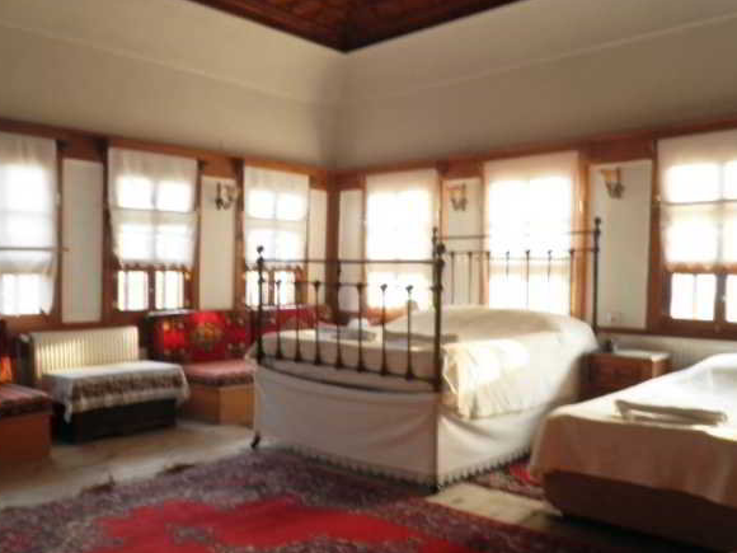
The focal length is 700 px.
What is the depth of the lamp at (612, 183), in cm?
526.4
